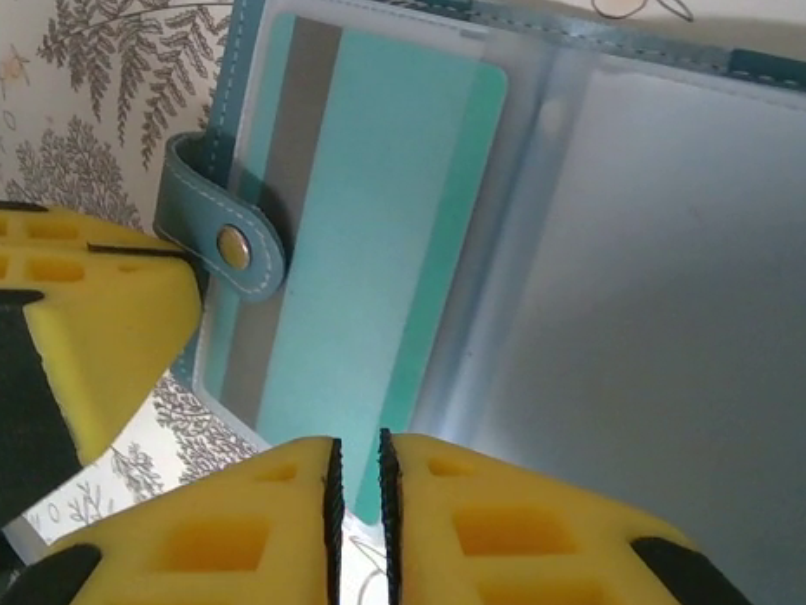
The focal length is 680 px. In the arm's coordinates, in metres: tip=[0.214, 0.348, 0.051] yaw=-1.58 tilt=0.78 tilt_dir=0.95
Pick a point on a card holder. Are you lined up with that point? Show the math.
Card holder: at (666, 328)
Going straight down, the gripper lands at: (454, 417)
Gap right in the image ≈ 0.033 m
Gap up in the image ≈ 0.019 m
Image right, in the arm's axes = (cos(yaw), sin(yaw)) = (cos(-1.58), sin(-1.58)) = (-0.009, -1.000)
Image up, in the arm's axes = (-sin(yaw), cos(yaw)) = (1.000, -0.009)
Move = gap right × image right + gap up × image up = 0.033 × (-0.009, -1.000) + 0.019 × (1.000, -0.009) = (0.019, -0.033) m
Goal = tip + move = (0.214, 0.348) + (0.019, -0.033) = (0.233, 0.315) m
Distance to move = √(0.019² + (-0.033)²) = 0.038 m
Lined up (within 0.02 m)? 0.038 ≥ 0.02, so no
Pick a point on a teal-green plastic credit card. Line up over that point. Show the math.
Teal-green plastic credit card: at (370, 134)
Going straight down, the gripper lands at: (454, 417)
Gap right in the image ≈ -0.016 m
Gap up in the image ≈ 0.048 m
Image right, in the arm's axes = (cos(yaw), sin(yaw)) = (cos(-1.58), sin(-1.58)) = (-0.009, -1.000)
Image up, in the arm's axes = (-sin(yaw), cos(yaw)) = (1.000, -0.009)
Move = gap right × image right + gap up × image up = -0.016 × (-0.009, -1.000) + 0.048 × (1.000, -0.009) = (0.048, 0.016) m
Goal = tip + move = (0.214, 0.348) + (0.048, 0.016) = (0.262, 0.364) m
Distance to move = √(0.048² + 0.016²) = 0.051 m
Already lined up (within 0.02 m)? 0.051 ≥ 0.02, so no
